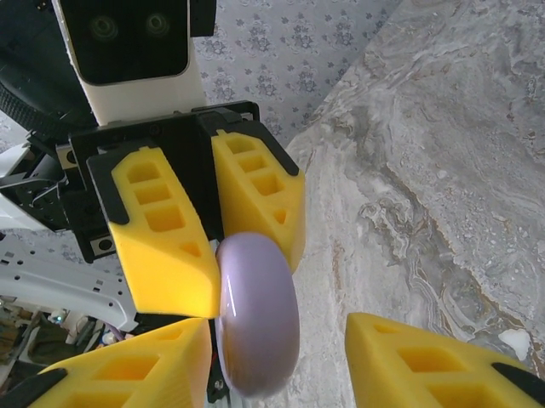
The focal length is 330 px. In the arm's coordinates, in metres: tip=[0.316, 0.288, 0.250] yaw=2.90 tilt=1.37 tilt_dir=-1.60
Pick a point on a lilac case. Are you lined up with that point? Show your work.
Lilac case: pixel (258, 314)
Going straight down, the gripper lands at: (277, 330)
Offset right in the image ~ 0.006 m (measured in the arm's xy plane; from this camera angle, the point appears left of the landing spot)
Offset up in the image ~ -0.002 m
Image right, in the arm's axes = (cos(yaw), sin(yaw)) = (cos(2.90), sin(2.90)) = (-0.971, 0.239)
Image up, in the arm's axes = (-sin(yaw), cos(yaw)) = (-0.239, -0.971)
Move = offset right * image right + offset up * image up = 0.006 * (-0.971, 0.239) + (-0.002) * (-0.239, -0.971) = (-0.005, 0.003) m
Target = tip + move = (0.316, 0.288) + (-0.005, 0.003) = (0.311, 0.291) m
Distance to move = sqrt((-0.005)**2 + 0.003**2) = 0.006 m
Lined up (within 0.02 m)? 0.006 < 0.02, so yes
